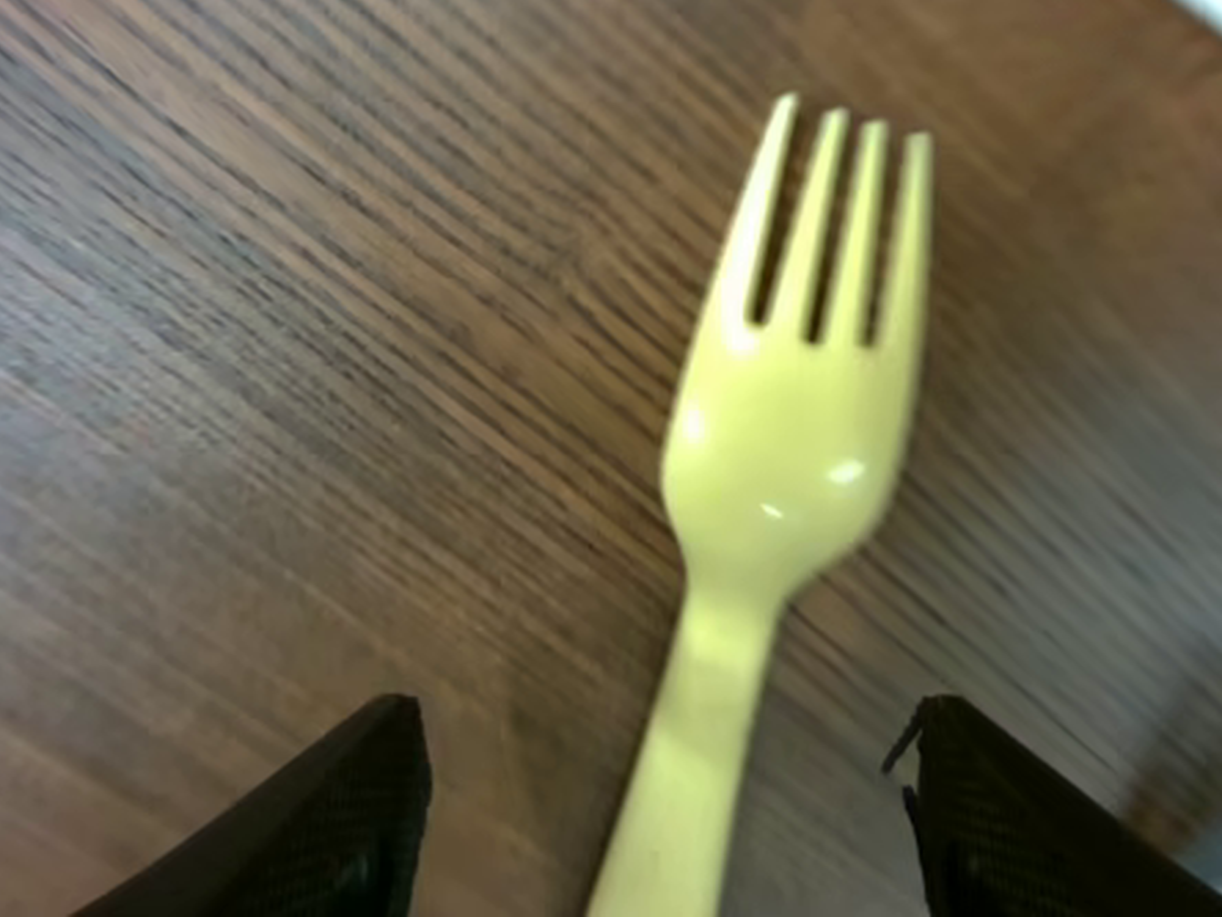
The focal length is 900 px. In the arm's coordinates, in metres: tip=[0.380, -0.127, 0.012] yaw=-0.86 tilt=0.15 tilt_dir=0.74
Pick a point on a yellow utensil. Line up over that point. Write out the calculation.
Yellow utensil: at (791, 411)
Going straight down, the gripper lands at: (674, 626)
Gap right in the picture ≈ 0.013 m
Gap up in the picture ≈ 0.031 m
Picture right, in the arm's axes = (cos(yaw), sin(yaw)) = (cos(-0.86), sin(-0.86)) = (0.652, -0.758)
Picture up, in the arm's axes = (-sin(yaw), cos(yaw)) = (0.758, 0.652)
Move = gap right * picture right + gap up * picture up = 0.013 * (0.652, -0.758) + 0.031 * (0.758, 0.652) = (0.032, 0.010) m
Goal = tip + move = (0.380, -0.127) + (0.032, 0.010) = (0.412, -0.117) m
Distance to move = sqrt(0.032^2 + 0.010^2) = 0.034 m
Lined up already (within 0.02 m)? 0.034 >= 0.02, so no
